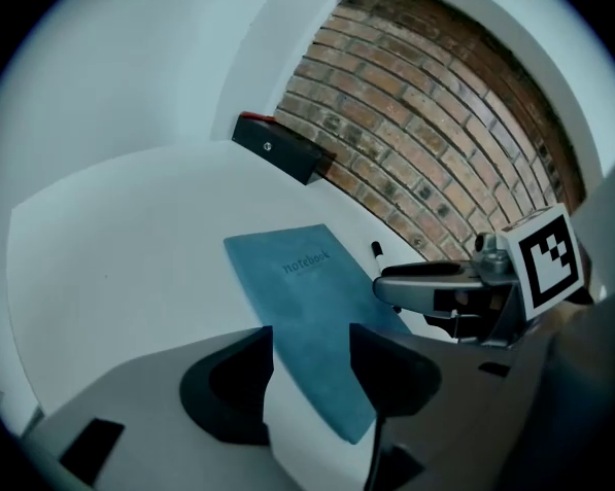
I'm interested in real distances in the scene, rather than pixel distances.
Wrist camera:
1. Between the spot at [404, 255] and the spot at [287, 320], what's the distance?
35.8cm
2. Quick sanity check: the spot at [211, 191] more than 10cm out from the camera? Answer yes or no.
yes
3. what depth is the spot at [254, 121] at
30.9cm
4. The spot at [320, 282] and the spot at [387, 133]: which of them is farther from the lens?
the spot at [387, 133]
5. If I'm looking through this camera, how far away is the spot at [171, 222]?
13.1cm
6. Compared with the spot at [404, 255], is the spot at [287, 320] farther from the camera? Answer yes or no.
no
